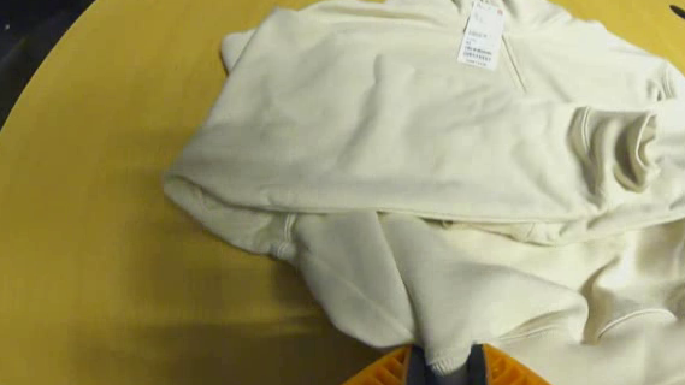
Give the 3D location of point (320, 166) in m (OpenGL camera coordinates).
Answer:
(-0.014, 0.019, -0.248)

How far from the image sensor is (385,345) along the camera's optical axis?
0.144 m

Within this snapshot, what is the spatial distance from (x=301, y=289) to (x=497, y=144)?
0.172 m

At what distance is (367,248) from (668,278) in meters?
0.190

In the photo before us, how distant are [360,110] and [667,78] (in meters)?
0.363

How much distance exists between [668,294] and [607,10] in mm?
496

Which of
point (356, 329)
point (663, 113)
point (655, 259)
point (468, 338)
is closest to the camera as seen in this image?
point (468, 338)

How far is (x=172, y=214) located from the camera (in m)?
0.265

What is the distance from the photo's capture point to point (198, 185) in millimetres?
240

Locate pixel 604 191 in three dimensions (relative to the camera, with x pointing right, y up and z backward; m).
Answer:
(0.170, 0.000, -0.211)

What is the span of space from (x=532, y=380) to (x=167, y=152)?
11.93 inches

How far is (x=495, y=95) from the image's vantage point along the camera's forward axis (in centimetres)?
29.1

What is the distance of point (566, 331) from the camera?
0.147 m

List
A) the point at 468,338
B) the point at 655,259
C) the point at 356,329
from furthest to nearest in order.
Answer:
the point at 655,259 > the point at 356,329 > the point at 468,338

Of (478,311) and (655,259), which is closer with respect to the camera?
(478,311)

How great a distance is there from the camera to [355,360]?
8.11 inches

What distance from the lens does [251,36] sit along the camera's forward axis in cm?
31.5

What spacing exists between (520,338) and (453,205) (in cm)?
10.2

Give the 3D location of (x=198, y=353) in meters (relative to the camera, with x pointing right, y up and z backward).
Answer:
(-0.098, -0.111, -0.213)

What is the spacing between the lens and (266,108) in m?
0.277

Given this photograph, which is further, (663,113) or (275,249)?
(663,113)

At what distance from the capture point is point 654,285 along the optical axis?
0.173 m

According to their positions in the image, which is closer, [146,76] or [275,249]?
[275,249]
